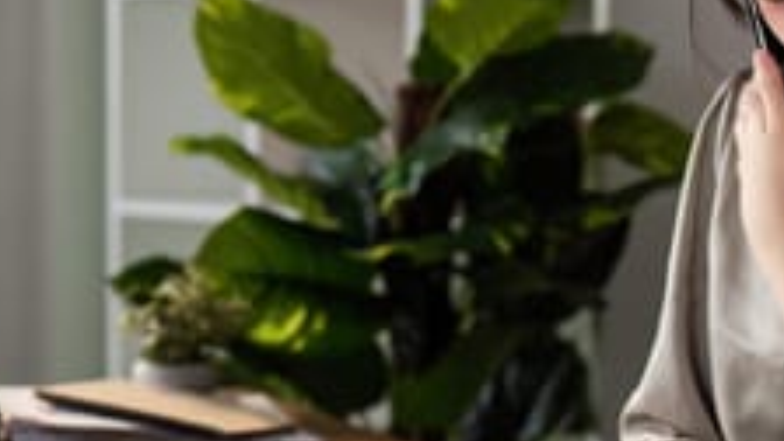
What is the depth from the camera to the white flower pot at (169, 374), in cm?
206.1
